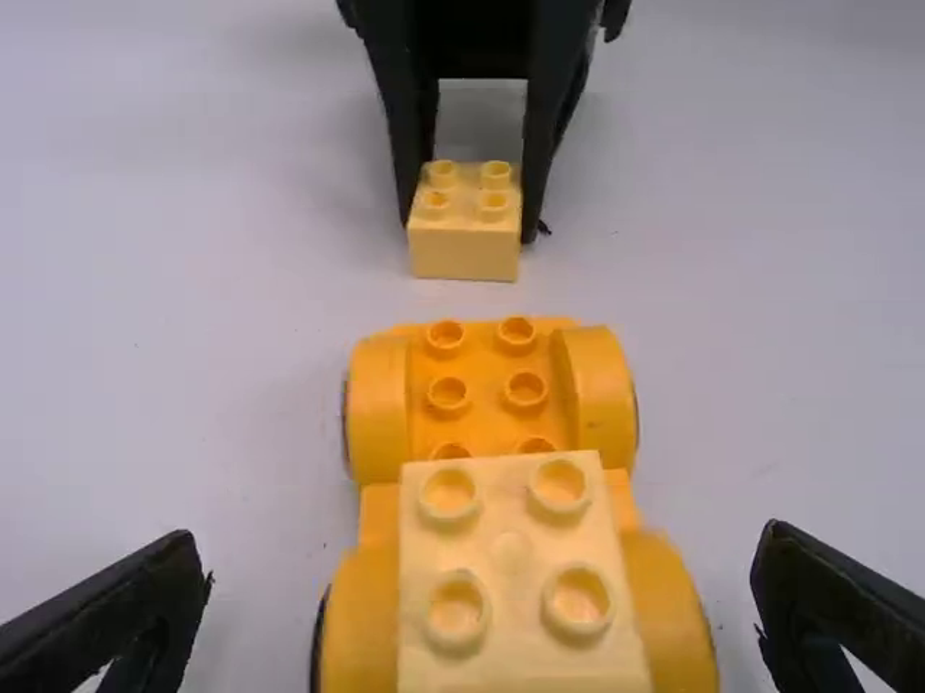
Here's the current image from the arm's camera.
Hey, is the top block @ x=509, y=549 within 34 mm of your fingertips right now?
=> Yep.
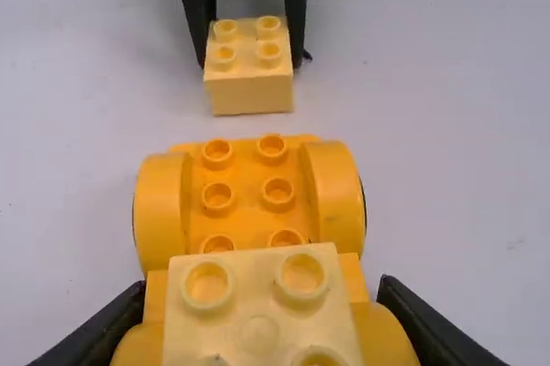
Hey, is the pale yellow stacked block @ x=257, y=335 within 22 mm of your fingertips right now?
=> Nope.
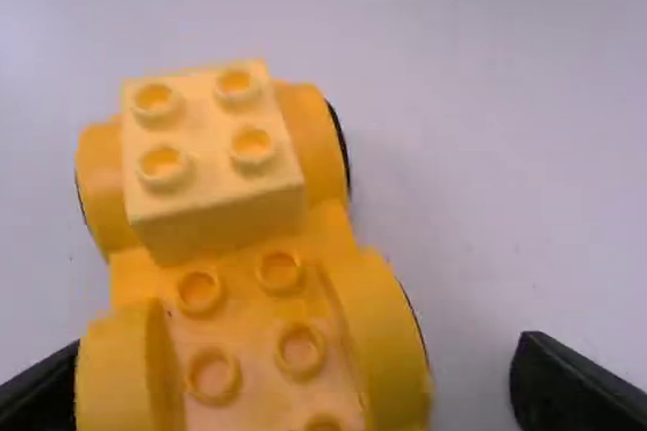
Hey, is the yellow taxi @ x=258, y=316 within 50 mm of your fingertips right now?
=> Yep.
